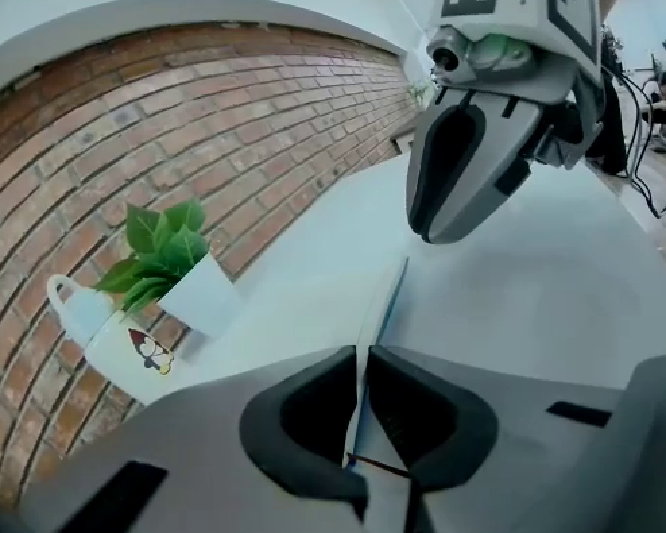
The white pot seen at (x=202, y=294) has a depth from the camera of 0.265 m.
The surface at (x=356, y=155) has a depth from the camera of 0.842 m.
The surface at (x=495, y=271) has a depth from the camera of 0.130 m.
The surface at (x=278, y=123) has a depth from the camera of 0.563 m.
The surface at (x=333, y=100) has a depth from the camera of 0.756 m.
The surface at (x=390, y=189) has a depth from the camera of 0.391 m.
